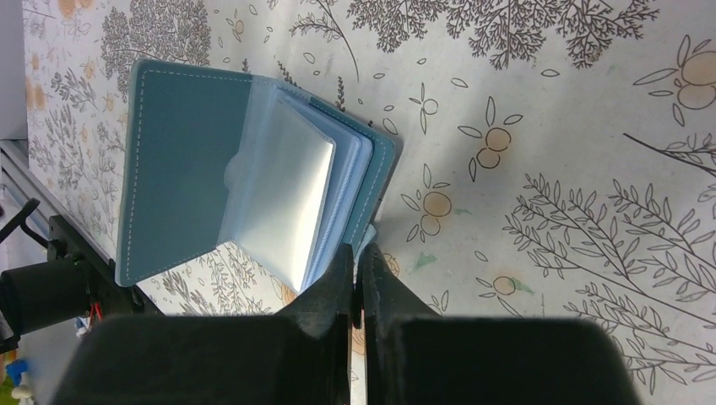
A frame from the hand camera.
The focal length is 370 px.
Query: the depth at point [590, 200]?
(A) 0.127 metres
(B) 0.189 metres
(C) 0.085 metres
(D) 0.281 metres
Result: (A)
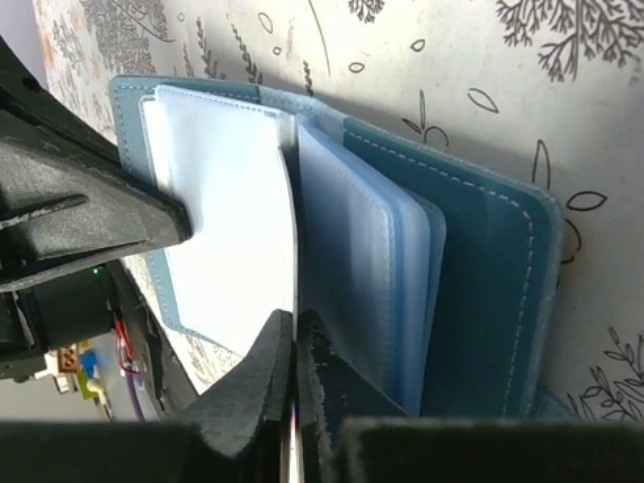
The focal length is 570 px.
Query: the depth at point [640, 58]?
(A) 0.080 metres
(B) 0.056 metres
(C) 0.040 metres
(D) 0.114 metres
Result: (A)
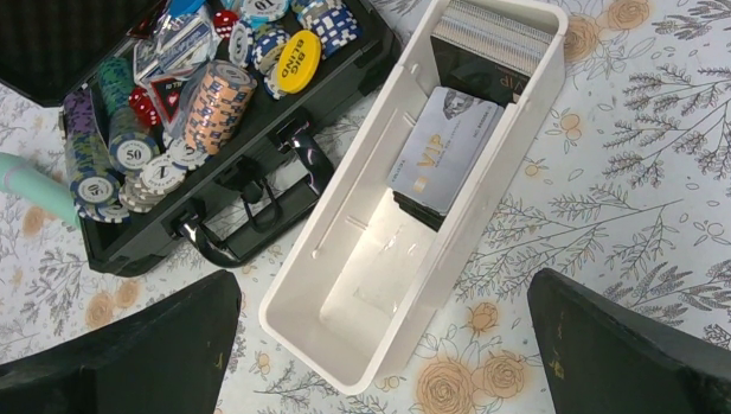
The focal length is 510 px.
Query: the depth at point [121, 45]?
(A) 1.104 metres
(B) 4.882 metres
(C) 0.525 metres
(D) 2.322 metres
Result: (C)
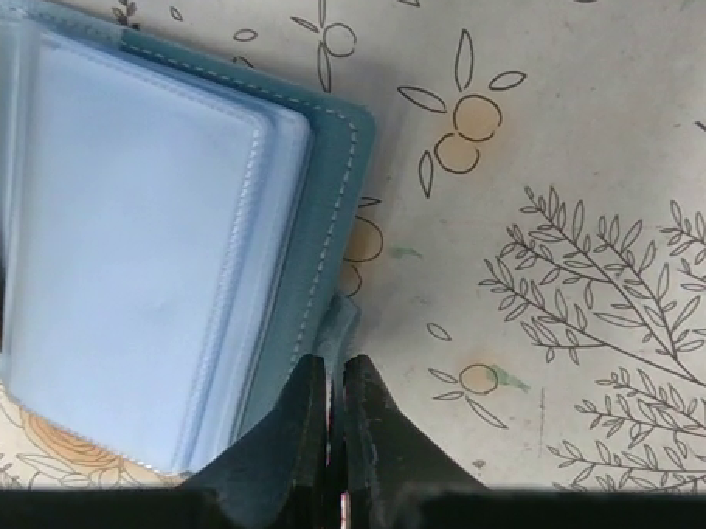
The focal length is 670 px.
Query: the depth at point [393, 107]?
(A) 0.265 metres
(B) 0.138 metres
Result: (B)
